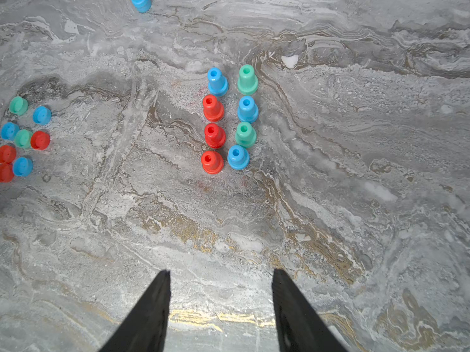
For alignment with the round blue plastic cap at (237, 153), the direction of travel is right.
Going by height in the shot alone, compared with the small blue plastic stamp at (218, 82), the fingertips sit lower.
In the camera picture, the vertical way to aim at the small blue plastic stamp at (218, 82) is up.
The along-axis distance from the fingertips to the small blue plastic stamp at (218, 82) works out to 20.8 cm.
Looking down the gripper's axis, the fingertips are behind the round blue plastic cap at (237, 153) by 15.4 cm.
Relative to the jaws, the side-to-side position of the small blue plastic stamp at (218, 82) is 0.8 cm left.
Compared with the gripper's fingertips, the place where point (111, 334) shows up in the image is lower.
